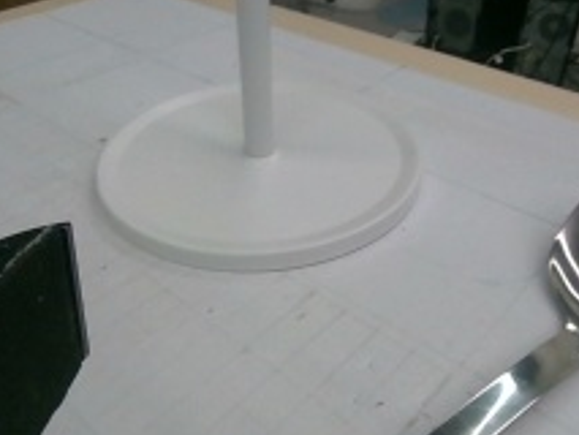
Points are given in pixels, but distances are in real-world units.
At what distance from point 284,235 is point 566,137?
0.230 metres

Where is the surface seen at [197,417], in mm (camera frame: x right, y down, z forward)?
(-38, 82, 243)

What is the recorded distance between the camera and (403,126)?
40.7 cm

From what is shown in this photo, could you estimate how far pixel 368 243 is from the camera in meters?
0.324

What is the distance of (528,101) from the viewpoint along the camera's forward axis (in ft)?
1.516

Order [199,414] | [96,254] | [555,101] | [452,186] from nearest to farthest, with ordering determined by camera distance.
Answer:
1. [199,414]
2. [96,254]
3. [452,186]
4. [555,101]

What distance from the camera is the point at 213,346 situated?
0.273 metres

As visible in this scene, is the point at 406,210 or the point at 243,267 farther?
the point at 406,210

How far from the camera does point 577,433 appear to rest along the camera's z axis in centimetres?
23.1

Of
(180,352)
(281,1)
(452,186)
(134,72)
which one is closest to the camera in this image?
(180,352)

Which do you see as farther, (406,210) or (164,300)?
(406,210)

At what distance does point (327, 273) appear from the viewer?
309 millimetres

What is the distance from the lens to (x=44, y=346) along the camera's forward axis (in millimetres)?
78

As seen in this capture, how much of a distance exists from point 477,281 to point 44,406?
25.7 centimetres

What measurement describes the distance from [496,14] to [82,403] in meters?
1.773

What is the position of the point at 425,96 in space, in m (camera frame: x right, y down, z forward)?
(0.109, -0.097, 0.470)

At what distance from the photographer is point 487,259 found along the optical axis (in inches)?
12.37

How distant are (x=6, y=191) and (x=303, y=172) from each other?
0.189 metres

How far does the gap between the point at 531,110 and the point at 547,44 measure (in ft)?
4.854

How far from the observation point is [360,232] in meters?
0.319

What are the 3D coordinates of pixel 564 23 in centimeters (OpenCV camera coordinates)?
(79.2, -56.1, 168.3)

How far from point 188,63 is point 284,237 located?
28.0 centimetres

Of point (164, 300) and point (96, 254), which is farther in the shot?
point (96, 254)
